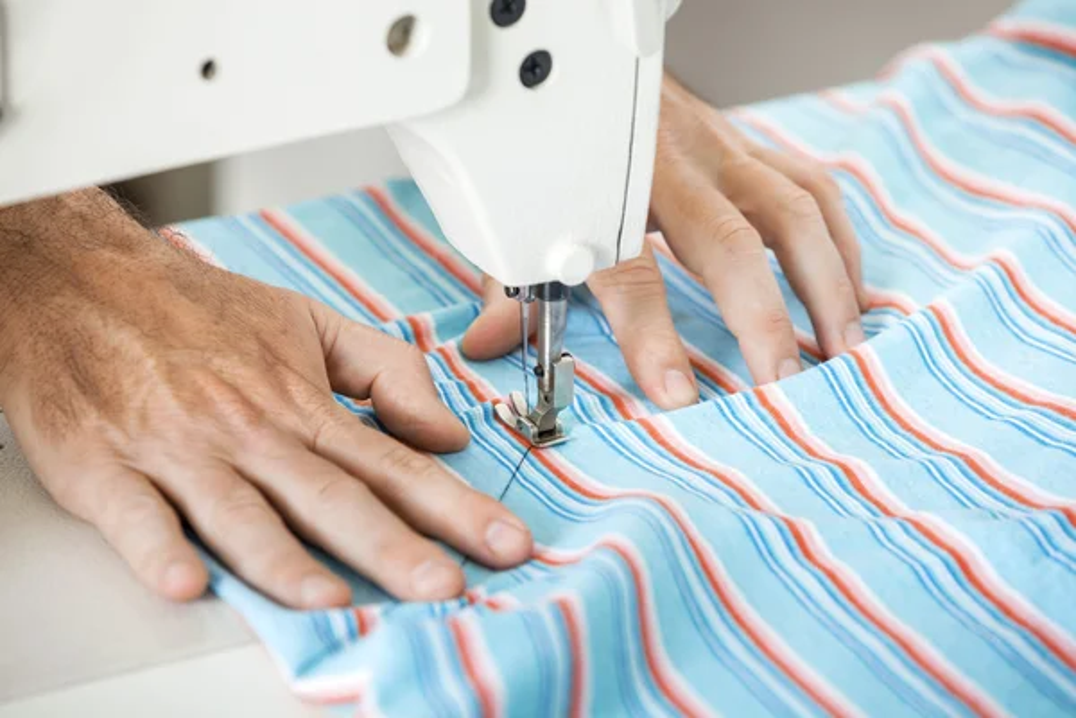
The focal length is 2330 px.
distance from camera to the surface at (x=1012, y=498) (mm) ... 698
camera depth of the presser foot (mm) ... 710
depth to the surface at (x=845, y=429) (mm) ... 732
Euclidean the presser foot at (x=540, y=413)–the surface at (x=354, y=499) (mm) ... 84
